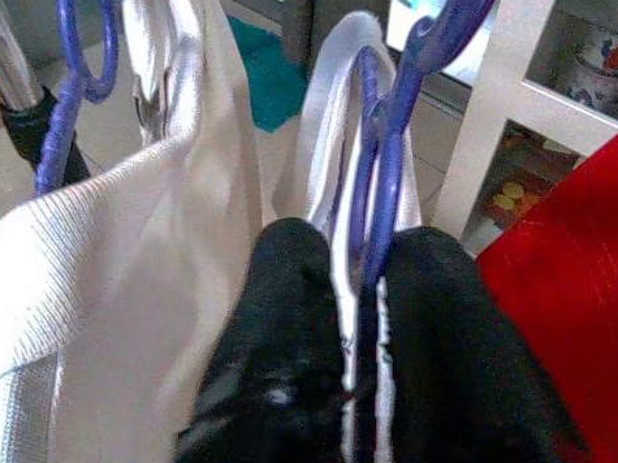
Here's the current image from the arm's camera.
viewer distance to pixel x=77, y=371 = 5 inches.
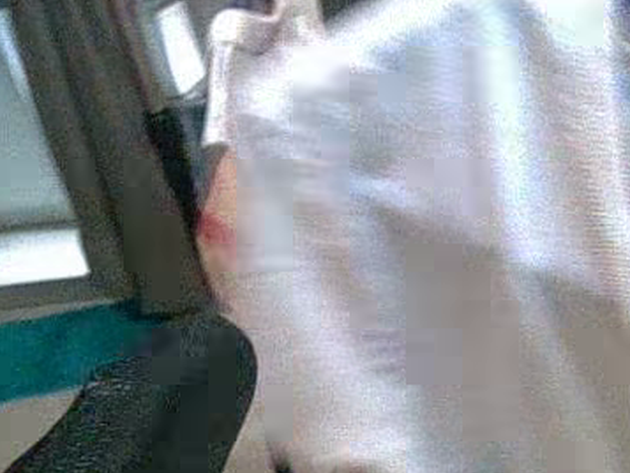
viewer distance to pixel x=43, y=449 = 3 inches.
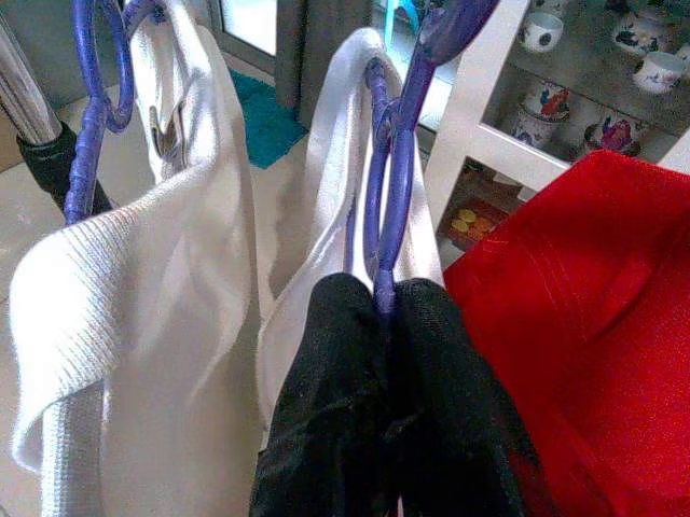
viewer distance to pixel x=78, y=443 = 4 inches.
